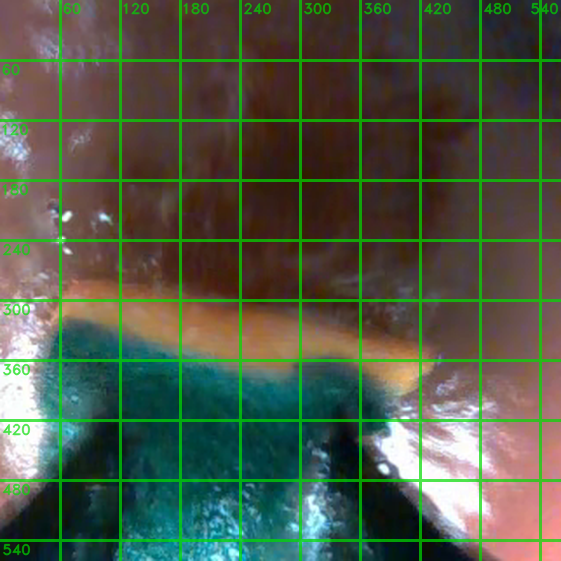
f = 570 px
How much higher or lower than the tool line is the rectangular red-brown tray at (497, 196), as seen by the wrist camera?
42 mm up in the wrist view.
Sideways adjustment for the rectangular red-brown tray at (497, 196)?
It comes to 42 mm right.
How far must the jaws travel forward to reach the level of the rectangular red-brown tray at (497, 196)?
Looks like 8 mm.
